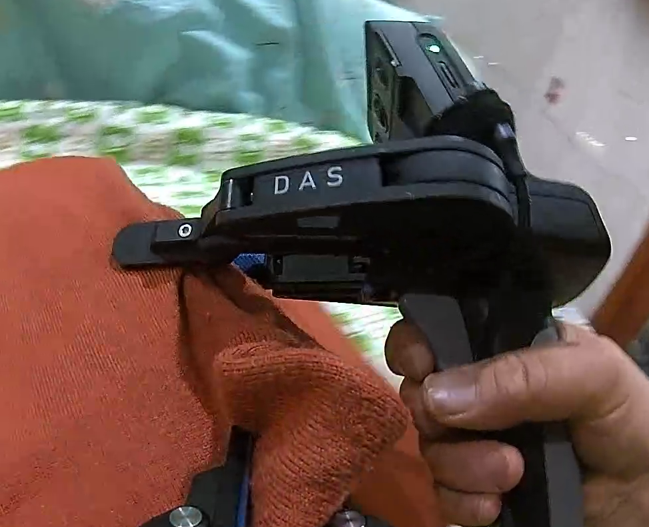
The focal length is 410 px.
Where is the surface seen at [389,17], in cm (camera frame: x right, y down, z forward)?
(12.3, -42.8, 61.6)

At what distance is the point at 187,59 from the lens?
41.5cm

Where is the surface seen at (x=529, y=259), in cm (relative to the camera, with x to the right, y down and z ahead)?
(5.4, -0.3, 10.0)

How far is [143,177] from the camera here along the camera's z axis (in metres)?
0.388

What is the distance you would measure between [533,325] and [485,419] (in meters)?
0.035

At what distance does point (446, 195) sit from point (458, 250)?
19 millimetres

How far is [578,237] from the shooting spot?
9.5cm

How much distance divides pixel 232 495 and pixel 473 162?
0.092 meters

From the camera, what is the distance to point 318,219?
9.8 cm

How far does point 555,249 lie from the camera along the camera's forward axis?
0.096 m

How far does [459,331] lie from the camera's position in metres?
0.115

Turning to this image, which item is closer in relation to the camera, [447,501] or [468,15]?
[447,501]

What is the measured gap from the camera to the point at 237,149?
1.535 ft

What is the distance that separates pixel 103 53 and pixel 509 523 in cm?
49.3

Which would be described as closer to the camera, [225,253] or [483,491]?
[483,491]

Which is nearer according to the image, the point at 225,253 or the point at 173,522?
the point at 173,522

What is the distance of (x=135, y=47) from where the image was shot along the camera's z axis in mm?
370
